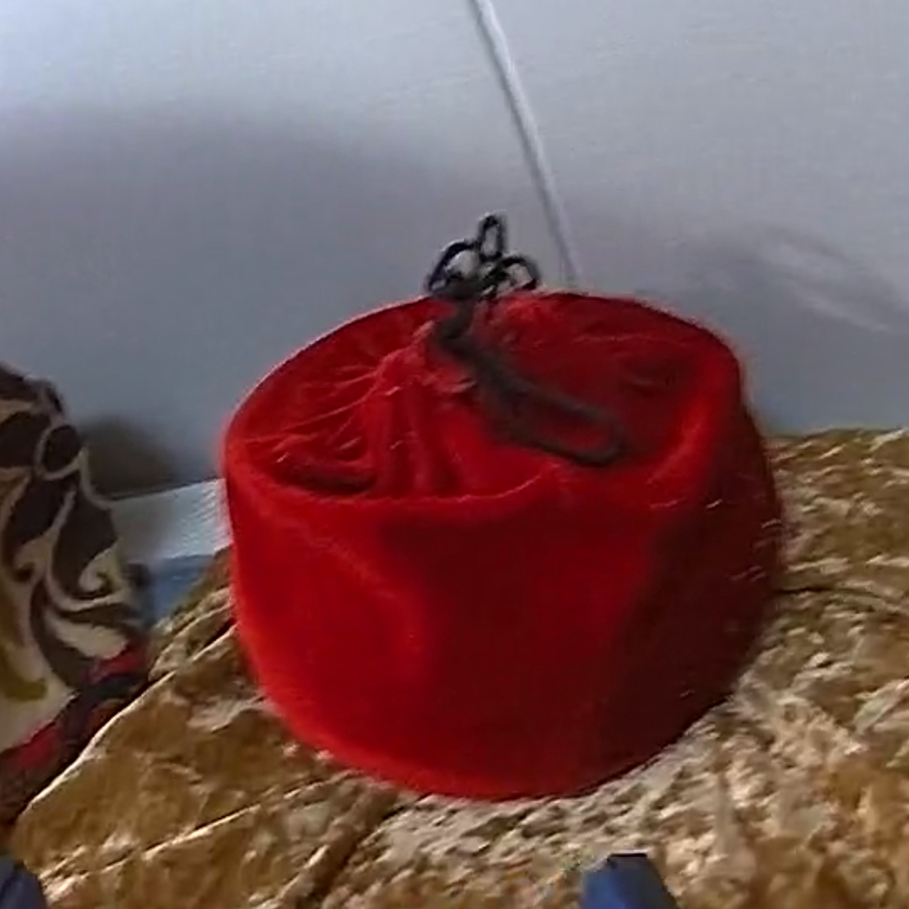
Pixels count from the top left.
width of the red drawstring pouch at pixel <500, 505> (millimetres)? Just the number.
163
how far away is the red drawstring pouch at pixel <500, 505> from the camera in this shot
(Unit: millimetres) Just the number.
248
